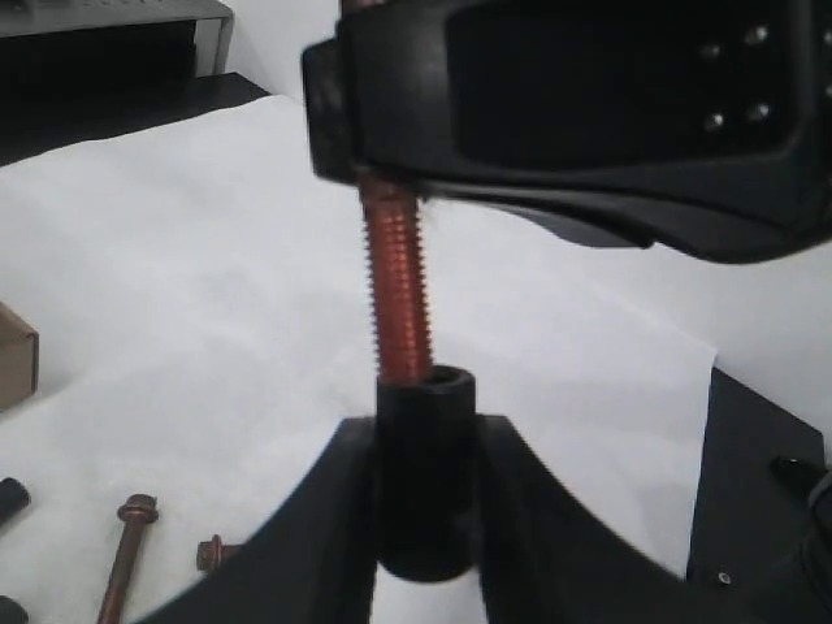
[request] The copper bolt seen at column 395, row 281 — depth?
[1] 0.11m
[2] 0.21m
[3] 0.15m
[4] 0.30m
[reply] [1]
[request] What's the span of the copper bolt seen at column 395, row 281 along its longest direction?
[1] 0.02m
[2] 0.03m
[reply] [2]
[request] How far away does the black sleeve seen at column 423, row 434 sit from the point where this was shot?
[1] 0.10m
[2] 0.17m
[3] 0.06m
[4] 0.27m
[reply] [1]
